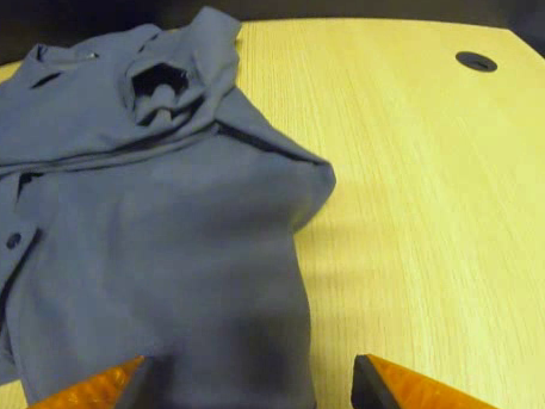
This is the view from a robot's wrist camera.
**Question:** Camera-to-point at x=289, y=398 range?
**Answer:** 17.6cm from the camera.

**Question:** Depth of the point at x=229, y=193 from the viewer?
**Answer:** The depth is 28.3cm.

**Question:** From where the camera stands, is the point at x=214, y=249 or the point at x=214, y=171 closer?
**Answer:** The point at x=214, y=249 is nearer the lens.

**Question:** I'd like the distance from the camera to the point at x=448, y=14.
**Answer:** Depth: 47.9cm.

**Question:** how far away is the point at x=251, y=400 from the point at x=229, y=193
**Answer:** 16.6cm

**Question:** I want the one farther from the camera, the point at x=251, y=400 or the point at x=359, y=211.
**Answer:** The point at x=359, y=211 lies farther out.

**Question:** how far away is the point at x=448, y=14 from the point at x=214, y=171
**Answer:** About 47.6cm, straight-line.

